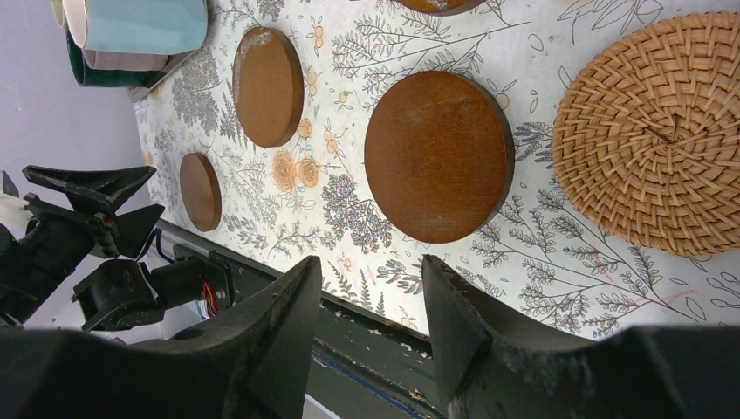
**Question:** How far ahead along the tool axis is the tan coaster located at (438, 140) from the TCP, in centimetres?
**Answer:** 10.2

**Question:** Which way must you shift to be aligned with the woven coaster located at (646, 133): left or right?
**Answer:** right

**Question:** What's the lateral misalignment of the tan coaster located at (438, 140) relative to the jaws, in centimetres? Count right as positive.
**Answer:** +4.0

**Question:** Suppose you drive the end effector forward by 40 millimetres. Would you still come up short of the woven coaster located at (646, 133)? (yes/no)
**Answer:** yes

